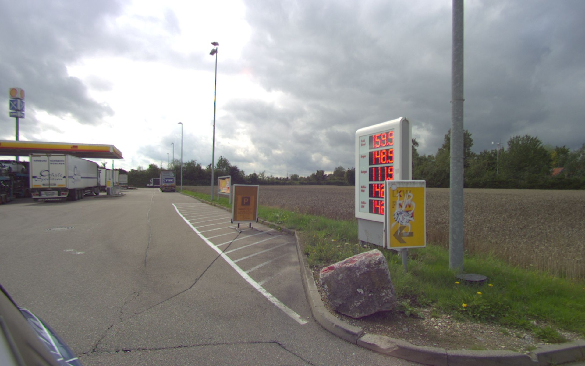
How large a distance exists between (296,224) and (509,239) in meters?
5.75

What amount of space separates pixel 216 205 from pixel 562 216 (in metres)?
18.3

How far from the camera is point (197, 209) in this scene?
1948 cm

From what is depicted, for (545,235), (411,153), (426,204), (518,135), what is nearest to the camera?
(426,204)

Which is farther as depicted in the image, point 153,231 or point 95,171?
point 95,171

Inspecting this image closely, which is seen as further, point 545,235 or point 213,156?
point 213,156

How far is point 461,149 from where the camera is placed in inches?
179

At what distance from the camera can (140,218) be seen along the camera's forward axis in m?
13.4

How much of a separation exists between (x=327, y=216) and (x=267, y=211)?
3.41 meters

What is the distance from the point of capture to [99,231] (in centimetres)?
970

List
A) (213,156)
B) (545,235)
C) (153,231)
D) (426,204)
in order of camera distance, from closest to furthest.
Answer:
1. (426,204)
2. (545,235)
3. (153,231)
4. (213,156)

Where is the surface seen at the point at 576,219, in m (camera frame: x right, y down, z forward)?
(7.79, 0.98, 8.21)

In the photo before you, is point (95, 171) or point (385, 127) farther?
point (95, 171)

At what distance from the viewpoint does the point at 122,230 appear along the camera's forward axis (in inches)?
387

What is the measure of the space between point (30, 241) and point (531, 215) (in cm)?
1520

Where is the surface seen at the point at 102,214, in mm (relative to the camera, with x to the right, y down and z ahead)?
(-9252, 1580, 15175)

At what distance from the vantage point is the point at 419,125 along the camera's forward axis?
5.36 m

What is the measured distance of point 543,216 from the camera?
899 cm

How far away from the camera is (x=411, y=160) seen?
18.7 ft

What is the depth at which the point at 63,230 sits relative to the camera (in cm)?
1013

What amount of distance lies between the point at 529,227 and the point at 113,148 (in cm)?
3794

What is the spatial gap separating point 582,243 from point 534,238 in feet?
3.23

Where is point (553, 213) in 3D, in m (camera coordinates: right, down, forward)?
(8.42, 0.98, 9.65)
